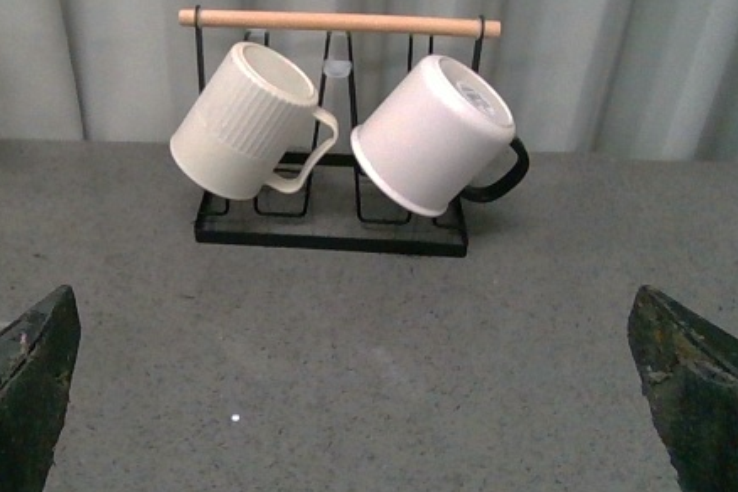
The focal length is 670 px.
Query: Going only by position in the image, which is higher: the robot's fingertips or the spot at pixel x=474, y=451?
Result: the robot's fingertips
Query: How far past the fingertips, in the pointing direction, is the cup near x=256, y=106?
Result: about 363 millimeters
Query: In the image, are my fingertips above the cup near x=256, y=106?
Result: no
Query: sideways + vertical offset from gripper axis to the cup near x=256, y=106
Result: 30 millimeters to the left / 145 millimeters down
